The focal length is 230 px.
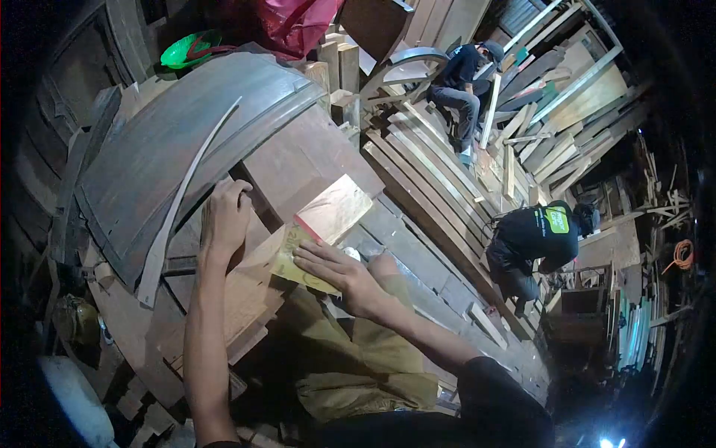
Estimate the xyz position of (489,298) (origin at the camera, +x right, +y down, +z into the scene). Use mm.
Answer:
(873, 525, 1352)

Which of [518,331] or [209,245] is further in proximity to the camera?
[518,331]

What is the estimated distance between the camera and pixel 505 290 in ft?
4.402

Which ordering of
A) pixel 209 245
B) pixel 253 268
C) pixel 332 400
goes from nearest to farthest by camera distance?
pixel 209 245
pixel 253 268
pixel 332 400

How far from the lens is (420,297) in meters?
1.122

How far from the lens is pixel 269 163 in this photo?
0.399m

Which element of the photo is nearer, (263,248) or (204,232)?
(204,232)

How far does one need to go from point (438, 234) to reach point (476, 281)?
43.7 centimetres

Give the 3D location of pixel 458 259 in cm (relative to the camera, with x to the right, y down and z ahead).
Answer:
(57.7, 22.8, 129.7)

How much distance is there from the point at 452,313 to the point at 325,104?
1273 mm

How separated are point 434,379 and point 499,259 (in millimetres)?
1106

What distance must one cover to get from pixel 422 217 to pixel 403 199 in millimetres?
147

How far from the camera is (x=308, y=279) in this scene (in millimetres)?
301

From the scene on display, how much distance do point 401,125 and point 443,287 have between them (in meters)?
1.011

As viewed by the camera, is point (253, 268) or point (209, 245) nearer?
point (209, 245)

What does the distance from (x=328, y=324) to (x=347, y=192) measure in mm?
355

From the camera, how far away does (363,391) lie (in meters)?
0.393

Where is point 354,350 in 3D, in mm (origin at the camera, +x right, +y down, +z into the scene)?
(-20, 295, 471)

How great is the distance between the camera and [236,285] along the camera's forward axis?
0.290 m

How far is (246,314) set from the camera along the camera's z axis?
0.284 metres

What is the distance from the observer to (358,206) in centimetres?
40.8

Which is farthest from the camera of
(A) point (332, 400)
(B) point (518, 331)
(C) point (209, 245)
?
(B) point (518, 331)

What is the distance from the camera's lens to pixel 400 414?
370 mm
